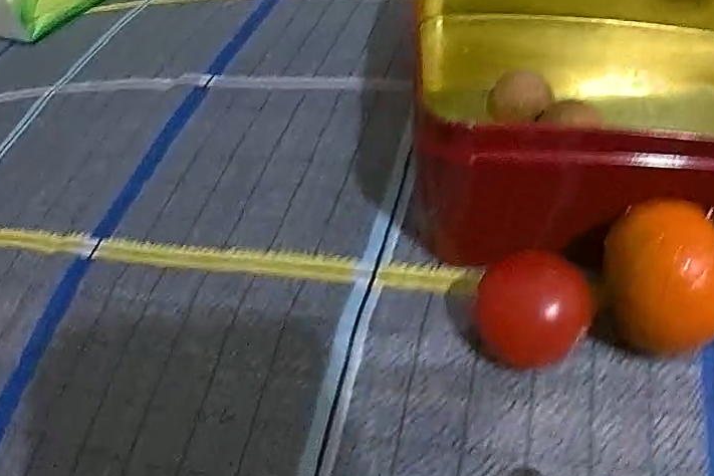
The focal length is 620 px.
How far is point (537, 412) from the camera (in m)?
0.159
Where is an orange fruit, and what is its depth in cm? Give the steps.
Position in the image: (670, 278)
Edge pixels: (654, 201), (682, 351)
Size in the image = sqrt((682 - 654)^2 + (351 - 201)^2) = 153 px
True size ≈ 3.9 cm
Distance from the camera = focal length * true size / size in the image = 620 * 3.9 / 153 = 15.8 cm
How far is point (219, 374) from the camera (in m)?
0.166
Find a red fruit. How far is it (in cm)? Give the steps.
Position in the image: (536, 300)
Edge pixels: (474, 309), (593, 309)
Size in the image = 593 - 474 = 119 px
True size ≈ 3.1 cm
Distance from the camera = focal length * true size / size in the image = 620 * 3.1 / 119 = 16.2 cm
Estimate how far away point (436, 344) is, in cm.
17.2
